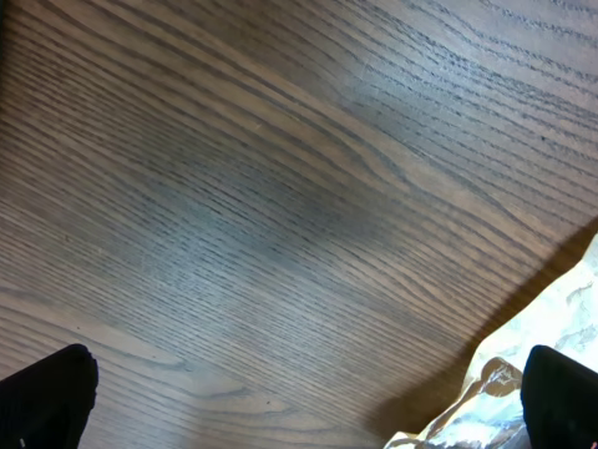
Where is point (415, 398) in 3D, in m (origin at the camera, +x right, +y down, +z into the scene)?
(0.069, 0.102, 0.236)

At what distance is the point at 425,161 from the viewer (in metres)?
0.180

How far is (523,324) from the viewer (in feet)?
0.644

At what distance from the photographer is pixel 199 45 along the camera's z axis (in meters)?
0.166

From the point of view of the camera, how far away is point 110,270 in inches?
8.35

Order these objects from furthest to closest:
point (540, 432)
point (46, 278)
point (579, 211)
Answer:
1. point (46, 278)
2. point (579, 211)
3. point (540, 432)

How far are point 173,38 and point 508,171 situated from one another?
0.510 ft

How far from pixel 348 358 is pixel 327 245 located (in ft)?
0.236

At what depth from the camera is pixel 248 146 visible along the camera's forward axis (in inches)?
7.16

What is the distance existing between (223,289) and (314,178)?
0.077 m

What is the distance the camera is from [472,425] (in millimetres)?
219

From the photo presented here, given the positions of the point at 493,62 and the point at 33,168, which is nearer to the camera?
the point at 493,62

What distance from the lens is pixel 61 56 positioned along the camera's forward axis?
0.170 metres

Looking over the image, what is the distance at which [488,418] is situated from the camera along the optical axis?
21.8 centimetres

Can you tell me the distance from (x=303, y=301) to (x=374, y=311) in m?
0.038

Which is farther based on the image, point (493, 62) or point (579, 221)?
point (579, 221)

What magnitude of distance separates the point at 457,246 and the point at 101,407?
0.769 feet

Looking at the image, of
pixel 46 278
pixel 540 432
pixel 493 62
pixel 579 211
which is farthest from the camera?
pixel 46 278

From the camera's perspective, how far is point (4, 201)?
7.86 inches

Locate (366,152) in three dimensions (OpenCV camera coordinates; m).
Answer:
(0.030, -0.032, 0.180)

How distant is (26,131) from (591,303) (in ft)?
0.884

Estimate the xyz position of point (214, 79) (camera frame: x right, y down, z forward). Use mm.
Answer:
(-35, -61, 171)
